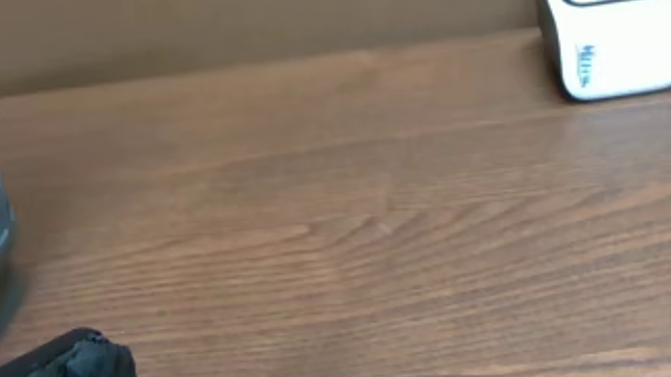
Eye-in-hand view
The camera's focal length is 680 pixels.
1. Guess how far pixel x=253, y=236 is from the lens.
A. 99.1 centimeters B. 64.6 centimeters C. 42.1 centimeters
C
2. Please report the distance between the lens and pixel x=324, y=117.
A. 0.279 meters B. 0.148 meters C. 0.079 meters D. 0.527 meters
D
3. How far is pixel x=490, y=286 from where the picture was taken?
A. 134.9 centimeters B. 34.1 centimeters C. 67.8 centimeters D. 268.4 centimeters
B
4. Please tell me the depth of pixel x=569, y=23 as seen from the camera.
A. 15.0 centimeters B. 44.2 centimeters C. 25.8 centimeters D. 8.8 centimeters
B
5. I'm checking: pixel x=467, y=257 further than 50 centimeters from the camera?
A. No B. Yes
A
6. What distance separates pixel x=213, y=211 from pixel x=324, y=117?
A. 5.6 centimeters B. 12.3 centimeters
B
